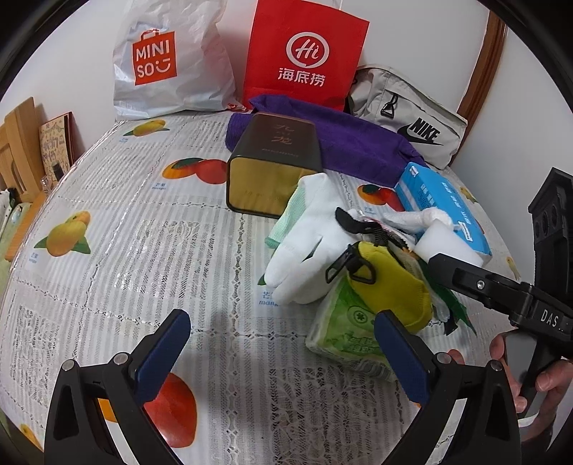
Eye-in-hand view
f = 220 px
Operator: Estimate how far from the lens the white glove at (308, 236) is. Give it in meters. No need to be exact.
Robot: 0.16 m
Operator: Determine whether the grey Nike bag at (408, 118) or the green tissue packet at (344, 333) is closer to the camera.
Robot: the green tissue packet
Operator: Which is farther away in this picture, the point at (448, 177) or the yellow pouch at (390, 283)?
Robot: the point at (448, 177)
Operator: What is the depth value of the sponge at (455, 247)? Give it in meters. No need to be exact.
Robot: 0.12 m
